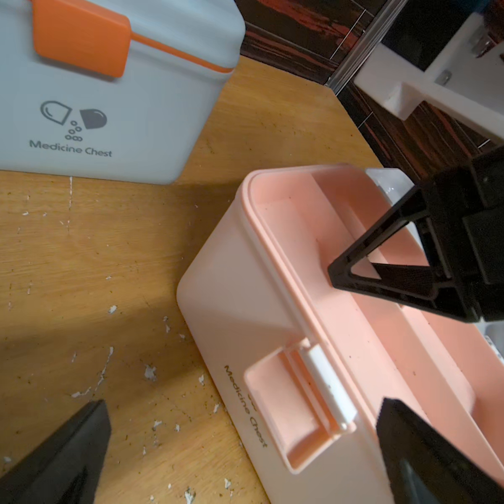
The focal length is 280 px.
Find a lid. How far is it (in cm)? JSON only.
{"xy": [84, 32], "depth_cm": 15.1}
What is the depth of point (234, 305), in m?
0.176
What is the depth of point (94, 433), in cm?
7.4
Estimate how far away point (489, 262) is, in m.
0.125
